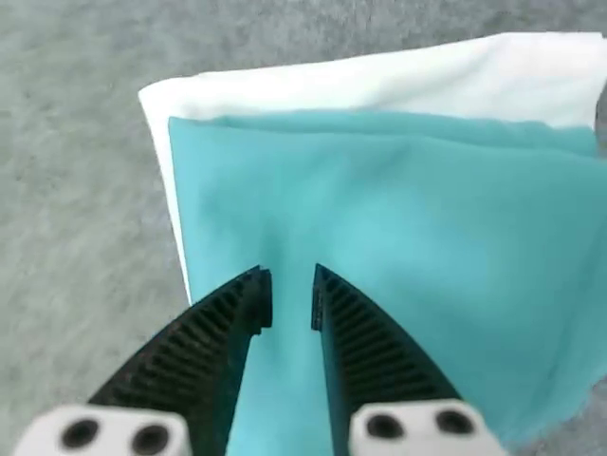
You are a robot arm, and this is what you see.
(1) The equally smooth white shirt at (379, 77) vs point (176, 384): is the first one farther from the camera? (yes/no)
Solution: yes
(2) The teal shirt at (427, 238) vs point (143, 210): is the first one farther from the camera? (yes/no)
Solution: no
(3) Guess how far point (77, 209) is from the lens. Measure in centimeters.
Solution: about 19.4 centimeters
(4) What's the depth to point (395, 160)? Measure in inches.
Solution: about 6.3 inches
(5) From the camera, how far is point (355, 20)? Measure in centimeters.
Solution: about 17.7 centimeters
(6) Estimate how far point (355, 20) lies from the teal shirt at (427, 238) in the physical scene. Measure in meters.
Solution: about 0.094 meters
